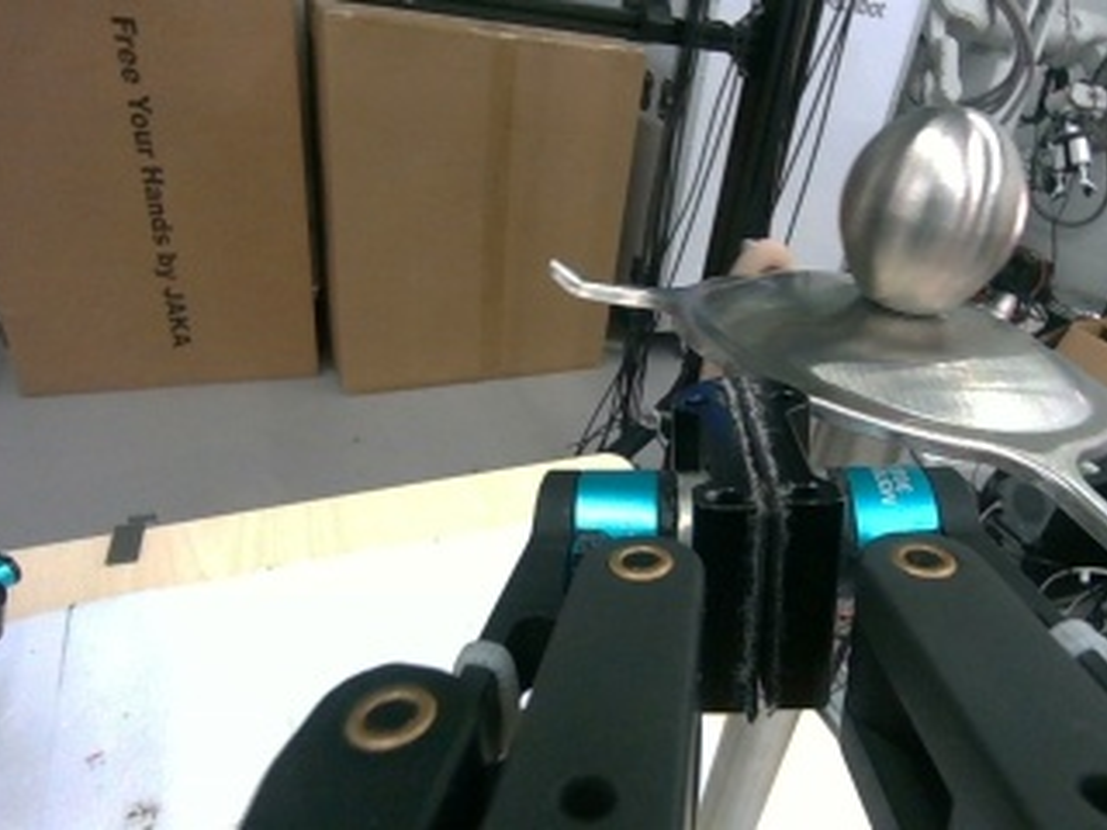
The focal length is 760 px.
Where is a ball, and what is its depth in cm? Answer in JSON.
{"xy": [932, 191], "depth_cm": 12.6}
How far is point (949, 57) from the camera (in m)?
2.349
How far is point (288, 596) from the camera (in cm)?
55.5
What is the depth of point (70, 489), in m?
1.480
